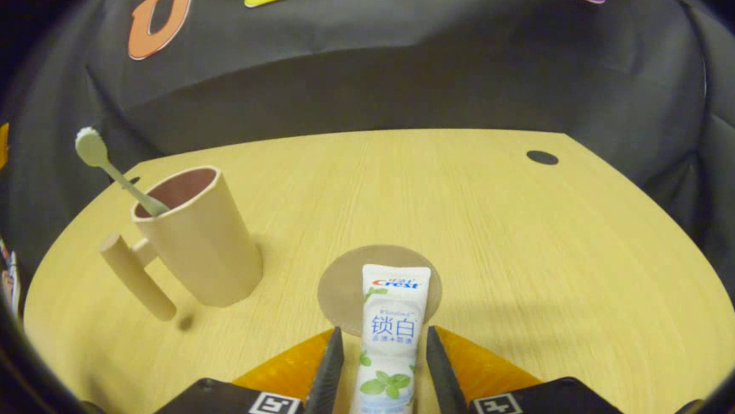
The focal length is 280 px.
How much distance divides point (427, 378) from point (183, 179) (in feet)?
0.799

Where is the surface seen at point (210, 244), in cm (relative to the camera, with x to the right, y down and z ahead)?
(-10.7, 2.8, 15.9)

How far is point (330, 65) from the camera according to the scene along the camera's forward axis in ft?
1.388

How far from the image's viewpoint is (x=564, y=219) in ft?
0.780

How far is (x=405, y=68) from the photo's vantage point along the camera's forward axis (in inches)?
16.29

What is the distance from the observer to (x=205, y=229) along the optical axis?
15.3 cm

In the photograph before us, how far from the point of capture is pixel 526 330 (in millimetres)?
145

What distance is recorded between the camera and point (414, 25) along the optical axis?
0.355m

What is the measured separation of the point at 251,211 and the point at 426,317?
0.813 feet

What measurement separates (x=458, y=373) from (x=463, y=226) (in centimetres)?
18.5

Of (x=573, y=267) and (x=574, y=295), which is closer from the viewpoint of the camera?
(x=574, y=295)

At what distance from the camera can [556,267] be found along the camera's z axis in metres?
0.187

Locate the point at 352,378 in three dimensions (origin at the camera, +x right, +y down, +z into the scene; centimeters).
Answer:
(-1.2, 12.0, 13.6)

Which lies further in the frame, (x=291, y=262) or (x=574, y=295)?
(x=291, y=262)

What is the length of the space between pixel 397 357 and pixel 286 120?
0.519 m

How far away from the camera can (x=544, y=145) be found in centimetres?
40.9

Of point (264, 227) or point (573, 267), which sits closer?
point (573, 267)

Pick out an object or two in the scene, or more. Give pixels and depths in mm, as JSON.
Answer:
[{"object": "round coaster", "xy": [342, 284], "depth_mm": 205}]
